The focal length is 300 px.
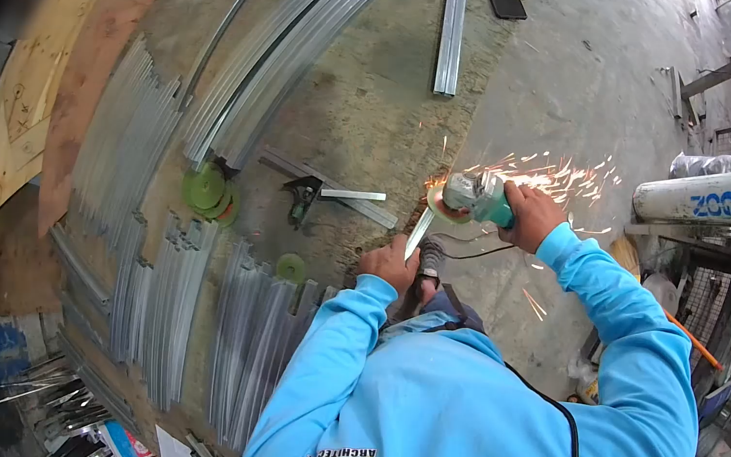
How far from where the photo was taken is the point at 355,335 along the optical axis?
410 mm

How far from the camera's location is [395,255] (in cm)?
49.5

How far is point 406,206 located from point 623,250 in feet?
4.368

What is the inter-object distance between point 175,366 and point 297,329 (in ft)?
1.273

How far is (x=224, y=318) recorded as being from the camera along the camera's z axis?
58.5cm

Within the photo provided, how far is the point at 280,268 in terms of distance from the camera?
0.580m

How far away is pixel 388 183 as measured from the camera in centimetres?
55.8

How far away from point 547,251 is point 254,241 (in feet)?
1.771

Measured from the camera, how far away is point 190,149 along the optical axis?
56.8 centimetres

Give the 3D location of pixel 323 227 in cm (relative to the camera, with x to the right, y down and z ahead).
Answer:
(-8.2, -0.2, 57.3)

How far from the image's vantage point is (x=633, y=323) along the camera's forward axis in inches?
9.85

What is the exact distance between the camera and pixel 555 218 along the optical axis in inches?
15.25

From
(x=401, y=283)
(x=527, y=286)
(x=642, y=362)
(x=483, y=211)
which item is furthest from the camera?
(x=527, y=286)

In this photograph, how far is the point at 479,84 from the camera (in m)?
0.530

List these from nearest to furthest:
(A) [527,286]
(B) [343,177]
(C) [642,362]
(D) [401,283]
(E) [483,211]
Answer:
(C) [642,362], (E) [483,211], (D) [401,283], (B) [343,177], (A) [527,286]

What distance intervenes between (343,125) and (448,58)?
9.99 inches

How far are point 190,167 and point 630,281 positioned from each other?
86.0 cm

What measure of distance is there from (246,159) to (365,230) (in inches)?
11.73

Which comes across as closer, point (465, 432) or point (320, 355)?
point (465, 432)

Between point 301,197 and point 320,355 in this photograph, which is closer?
point 320,355

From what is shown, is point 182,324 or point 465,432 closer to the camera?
point 465,432

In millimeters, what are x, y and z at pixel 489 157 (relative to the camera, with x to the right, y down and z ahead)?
(536, -315, 1204)

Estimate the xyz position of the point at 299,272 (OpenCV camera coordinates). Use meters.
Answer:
(-0.131, 0.085, 0.573)
